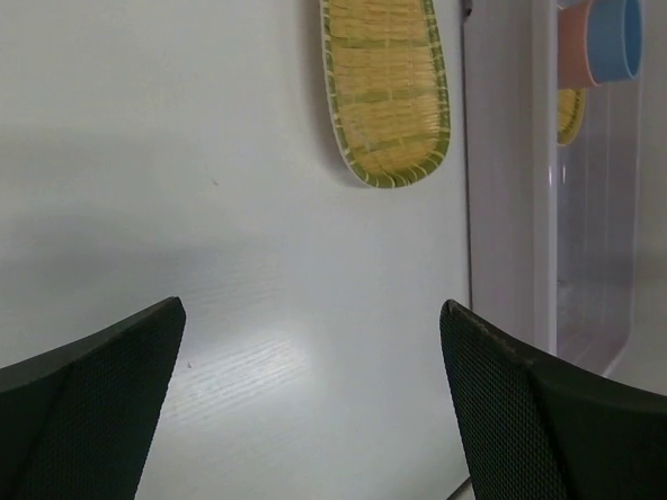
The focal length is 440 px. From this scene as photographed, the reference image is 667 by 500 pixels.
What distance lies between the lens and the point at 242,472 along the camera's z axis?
1.093 ft

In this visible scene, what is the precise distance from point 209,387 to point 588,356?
0.635 meters

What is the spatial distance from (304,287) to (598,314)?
0.642 metres

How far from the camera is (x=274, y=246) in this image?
34.2 centimetres

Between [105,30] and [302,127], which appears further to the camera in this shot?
[302,127]

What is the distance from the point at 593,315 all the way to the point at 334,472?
0.599 metres

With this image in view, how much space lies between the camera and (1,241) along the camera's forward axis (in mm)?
219

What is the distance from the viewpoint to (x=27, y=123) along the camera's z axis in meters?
0.224

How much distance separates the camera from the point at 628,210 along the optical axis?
2.375 feet

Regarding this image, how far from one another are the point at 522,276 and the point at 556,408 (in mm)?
456

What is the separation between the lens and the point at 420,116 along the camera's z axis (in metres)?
0.440

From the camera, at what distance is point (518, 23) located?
45.9 centimetres

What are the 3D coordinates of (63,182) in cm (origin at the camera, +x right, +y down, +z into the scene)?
(-14.7, -3.6, 23.7)

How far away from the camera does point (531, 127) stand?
46.0 centimetres

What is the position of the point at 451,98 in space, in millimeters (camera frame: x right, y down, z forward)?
(136, -175, 514)

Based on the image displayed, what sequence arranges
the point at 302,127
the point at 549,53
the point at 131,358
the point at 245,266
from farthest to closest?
the point at 549,53
the point at 302,127
the point at 245,266
the point at 131,358

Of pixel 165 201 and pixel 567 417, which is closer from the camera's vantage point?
pixel 567 417

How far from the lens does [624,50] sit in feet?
1.394

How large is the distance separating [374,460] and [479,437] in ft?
1.254

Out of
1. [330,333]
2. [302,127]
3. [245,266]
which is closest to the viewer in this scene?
[245,266]

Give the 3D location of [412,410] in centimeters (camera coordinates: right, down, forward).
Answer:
(8.9, 18.0, 49.4)

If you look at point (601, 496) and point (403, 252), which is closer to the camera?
point (601, 496)

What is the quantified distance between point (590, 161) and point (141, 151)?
0.734 m
